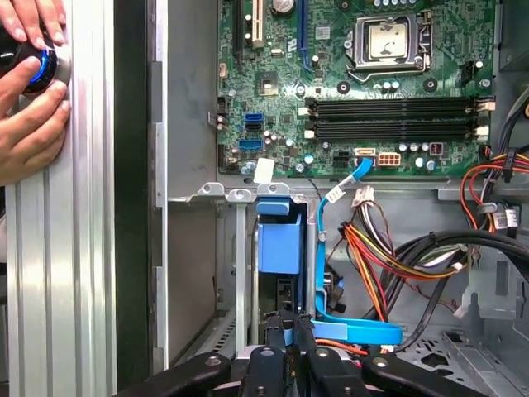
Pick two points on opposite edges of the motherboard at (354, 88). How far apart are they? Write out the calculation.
Physical span ≈ 24.6 cm
Edge pixels: (218, 88), (492, 88)
Span in the image = 492 - 218 = 274 px
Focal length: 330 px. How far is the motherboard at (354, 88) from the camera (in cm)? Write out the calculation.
Distance = focal length · physical span / span in the image = 330 · 24.6 / 274 = 29.6 cm
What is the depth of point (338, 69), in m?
0.302
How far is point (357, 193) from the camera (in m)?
0.305
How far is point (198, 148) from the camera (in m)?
0.288
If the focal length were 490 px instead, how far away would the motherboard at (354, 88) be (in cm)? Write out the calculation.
Distance = focal length · physical span / span in the image = 490 · 24.6 / 274 = 44.0 cm
